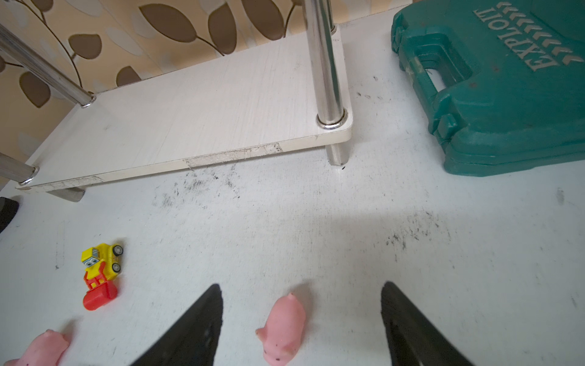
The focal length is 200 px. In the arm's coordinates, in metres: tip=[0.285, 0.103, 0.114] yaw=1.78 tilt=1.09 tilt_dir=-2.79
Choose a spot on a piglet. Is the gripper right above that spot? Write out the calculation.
Piglet: pixel (281, 333)
Where the gripper would land: (332, 314)
Error right in the picture ≈ -0.039 m
Error up in the picture ≈ -0.013 m
Picture right, in the arm's axes = (cos(yaw), sin(yaw)) = (cos(1.78), sin(1.78)) = (-0.208, 0.978)
Picture up, in the arm's axes = (-sin(yaw), cos(yaw)) = (-0.978, -0.208)
Move = error right × picture right + error up × picture up = -0.039 × (-0.208, 0.978) + (-0.013) × (-0.978, -0.208) = (0.021, -0.035) m
Goal = tip + move = (0.285, 0.103) + (0.021, -0.035) = (0.306, 0.068) m
Distance to move = √(0.021² + (-0.035)²) = 0.041 m
Lined up (within 0.02 m)? 0.041 ≥ 0.02, so no
